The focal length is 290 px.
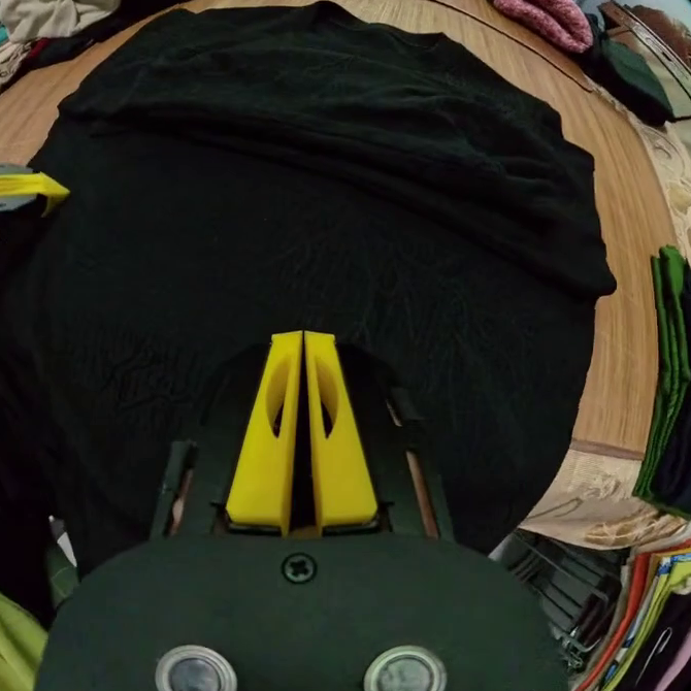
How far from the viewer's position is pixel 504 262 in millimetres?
233

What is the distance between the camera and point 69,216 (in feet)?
0.577

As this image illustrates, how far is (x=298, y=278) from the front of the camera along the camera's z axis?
0.204 m

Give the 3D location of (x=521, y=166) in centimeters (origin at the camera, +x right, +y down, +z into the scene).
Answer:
(18.8, -18.2, 23.6)

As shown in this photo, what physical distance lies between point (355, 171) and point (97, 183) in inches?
9.81

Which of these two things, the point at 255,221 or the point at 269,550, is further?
the point at 255,221

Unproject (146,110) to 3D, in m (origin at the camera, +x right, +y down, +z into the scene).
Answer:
(-0.194, -0.246, 0.188)

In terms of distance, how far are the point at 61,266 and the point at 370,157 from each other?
0.295 m

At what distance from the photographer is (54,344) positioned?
16.4 cm

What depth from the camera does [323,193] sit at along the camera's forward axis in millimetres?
214

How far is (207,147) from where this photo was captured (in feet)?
0.667

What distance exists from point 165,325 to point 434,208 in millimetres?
235

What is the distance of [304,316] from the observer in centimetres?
20.1

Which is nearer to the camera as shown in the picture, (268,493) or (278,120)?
(268,493)

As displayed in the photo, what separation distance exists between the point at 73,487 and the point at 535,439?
1.323 ft

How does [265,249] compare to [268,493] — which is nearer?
[268,493]

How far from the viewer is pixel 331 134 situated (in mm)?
213

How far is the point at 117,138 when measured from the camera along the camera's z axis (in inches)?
7.50

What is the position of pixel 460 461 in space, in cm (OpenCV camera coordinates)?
(9.1, 8.9, 20.5)

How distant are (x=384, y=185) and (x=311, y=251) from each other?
0.281 ft

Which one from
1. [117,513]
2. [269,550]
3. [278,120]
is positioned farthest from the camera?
[278,120]

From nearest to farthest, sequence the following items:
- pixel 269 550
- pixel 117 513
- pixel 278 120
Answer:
1. pixel 269 550
2. pixel 117 513
3. pixel 278 120

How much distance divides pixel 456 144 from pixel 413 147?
47 millimetres
